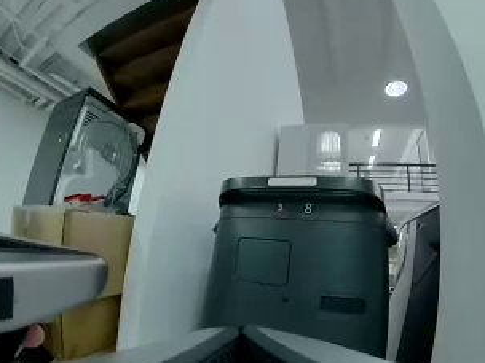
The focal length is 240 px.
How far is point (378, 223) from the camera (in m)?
0.607
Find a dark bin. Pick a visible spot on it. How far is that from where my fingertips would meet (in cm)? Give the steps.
Where the fingertips would meet: pixel (229, 327), depth ≈ 10.7 cm
Dark bin: pixel (302, 245), depth ≈ 61.9 cm
Forward = object depth - fingertip depth = 61.9 - 10.7 = 51.2 cm
Right of the fingertips ≈ 15.7 cm
Down from the fingertips ≈ 3.1 cm
Distance = sqrt(forward^2 + right^2 + down^2) = sqrt(51.2^2 + 15.7^2 + 3.1^2) = 53.6 cm
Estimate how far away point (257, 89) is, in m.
1.474
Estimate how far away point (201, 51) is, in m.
0.887
